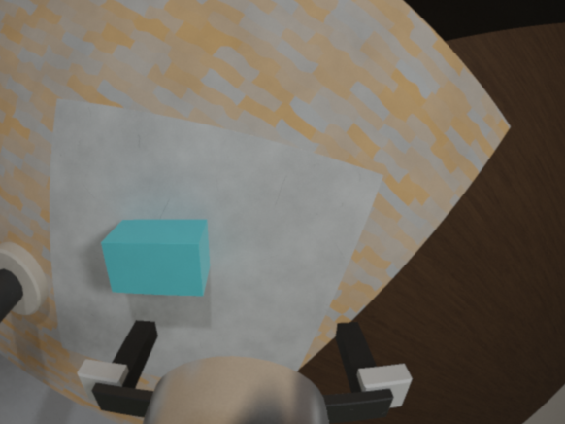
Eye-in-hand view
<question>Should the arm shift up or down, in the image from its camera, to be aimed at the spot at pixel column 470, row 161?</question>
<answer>Up</answer>
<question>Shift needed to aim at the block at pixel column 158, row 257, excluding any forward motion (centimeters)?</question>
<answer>7.0 cm to the left; 0.6 cm up</answer>
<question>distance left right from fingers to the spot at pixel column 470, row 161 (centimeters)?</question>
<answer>21.3 cm to the right</answer>
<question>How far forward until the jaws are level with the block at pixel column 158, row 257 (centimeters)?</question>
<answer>7.8 cm</answer>
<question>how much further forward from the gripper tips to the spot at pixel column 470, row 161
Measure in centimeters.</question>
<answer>13.3 cm</answer>
